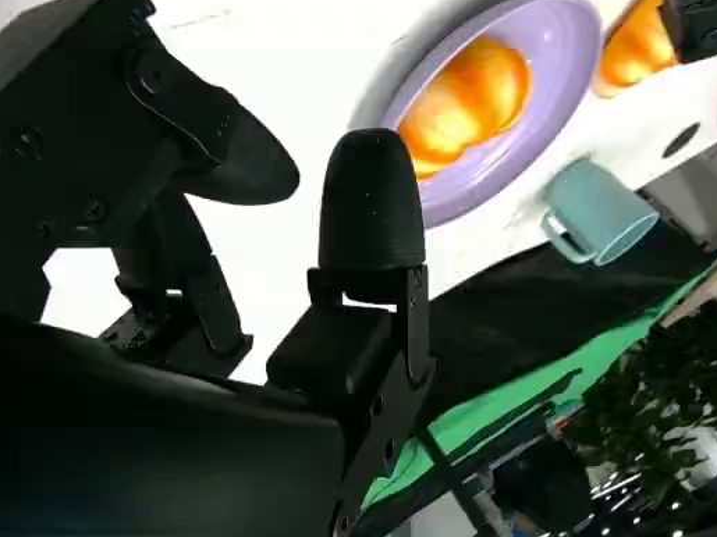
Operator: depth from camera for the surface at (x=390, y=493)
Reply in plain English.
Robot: The distance between the lens and the surface at (x=390, y=493) is 97.6 centimetres.
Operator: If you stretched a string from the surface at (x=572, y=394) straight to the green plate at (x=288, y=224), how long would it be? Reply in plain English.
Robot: I can't spot any green plate.
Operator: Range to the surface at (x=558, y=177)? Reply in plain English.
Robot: The camera is separated from the surface at (x=558, y=177) by 57.5 centimetres.
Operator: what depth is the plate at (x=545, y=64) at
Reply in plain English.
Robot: The distance between the lens and the plate at (x=545, y=64) is 39.5 centimetres.
